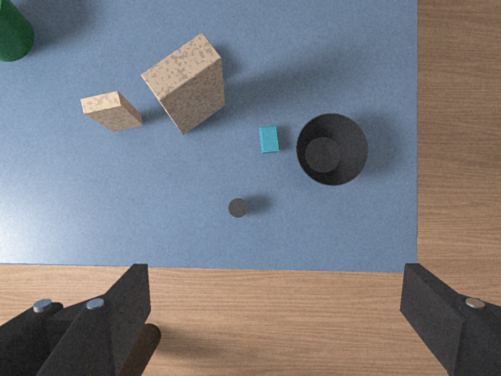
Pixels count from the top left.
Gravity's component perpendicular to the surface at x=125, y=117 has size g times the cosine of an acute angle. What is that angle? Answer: 90°
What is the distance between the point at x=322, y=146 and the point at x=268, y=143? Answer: 75 mm
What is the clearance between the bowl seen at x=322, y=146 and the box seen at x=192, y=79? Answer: 103 mm
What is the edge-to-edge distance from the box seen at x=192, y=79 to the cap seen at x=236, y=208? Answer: 108 mm
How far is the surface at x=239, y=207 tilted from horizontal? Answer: 0°
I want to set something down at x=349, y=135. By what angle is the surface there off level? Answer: 65°
